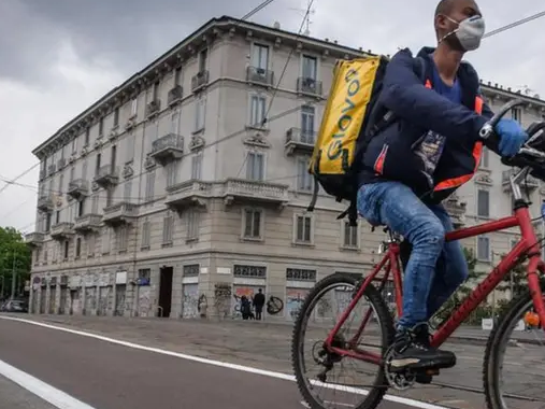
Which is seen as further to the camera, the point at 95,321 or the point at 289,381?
the point at 95,321

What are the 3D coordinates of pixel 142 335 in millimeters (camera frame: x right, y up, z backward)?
(-2540, -2560, -13251)

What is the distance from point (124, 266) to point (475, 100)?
42.1m

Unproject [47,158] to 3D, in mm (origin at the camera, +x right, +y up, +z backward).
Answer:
(-21593, 4388, -66130)

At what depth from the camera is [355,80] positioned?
370 cm

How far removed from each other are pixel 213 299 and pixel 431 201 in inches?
1260

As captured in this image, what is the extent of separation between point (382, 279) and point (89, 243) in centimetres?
4889

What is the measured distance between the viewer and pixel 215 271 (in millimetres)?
35408

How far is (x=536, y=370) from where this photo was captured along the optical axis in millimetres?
2793

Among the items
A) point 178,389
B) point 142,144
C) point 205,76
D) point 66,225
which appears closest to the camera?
point 178,389

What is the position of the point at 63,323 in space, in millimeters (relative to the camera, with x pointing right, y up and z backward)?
(-5707, -3262, -18703)

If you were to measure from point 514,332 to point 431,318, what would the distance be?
726 mm

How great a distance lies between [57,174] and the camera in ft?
202

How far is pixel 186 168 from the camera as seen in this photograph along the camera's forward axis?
39.0 m

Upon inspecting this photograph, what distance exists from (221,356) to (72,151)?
2081 inches

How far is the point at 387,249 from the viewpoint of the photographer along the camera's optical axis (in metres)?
3.82

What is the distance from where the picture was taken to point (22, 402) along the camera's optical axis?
4516 millimetres

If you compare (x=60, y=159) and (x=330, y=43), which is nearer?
(x=330, y=43)

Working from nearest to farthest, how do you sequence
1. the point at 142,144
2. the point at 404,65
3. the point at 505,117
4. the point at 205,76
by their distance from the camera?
1. the point at 505,117
2. the point at 404,65
3. the point at 205,76
4. the point at 142,144

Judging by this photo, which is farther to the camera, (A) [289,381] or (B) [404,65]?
(A) [289,381]

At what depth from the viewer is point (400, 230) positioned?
347 centimetres

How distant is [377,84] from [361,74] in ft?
0.42

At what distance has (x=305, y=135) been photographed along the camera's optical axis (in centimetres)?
3804
